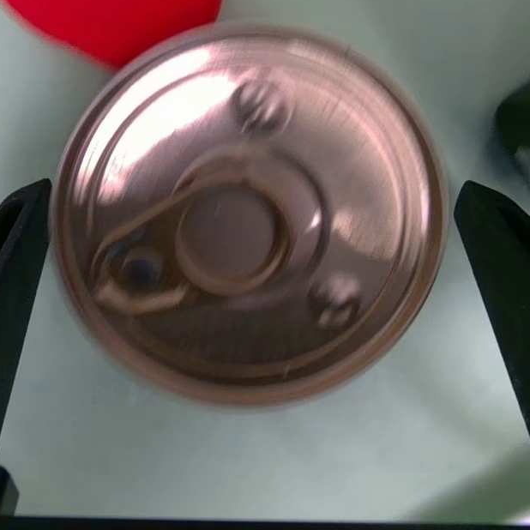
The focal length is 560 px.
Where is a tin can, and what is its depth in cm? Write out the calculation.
Pixel: (252, 194)
Opposite edges: (213, 401), (286, 28)
Apparent size = sqrt((286 - 213)^2 + (401 - 28)^2) = 380 px
Actual size ≈ 7.3 cm
Depth = focal length * actual size / apparent size = 560 * 7.3 / 380 = 10.8 cm
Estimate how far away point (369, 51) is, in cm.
12.0
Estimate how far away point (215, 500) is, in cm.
14.9
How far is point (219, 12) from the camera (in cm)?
11.7
